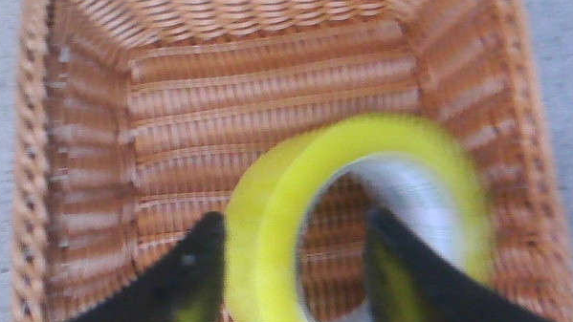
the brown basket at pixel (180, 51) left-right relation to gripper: left
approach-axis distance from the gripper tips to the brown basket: 17.9 centimeters
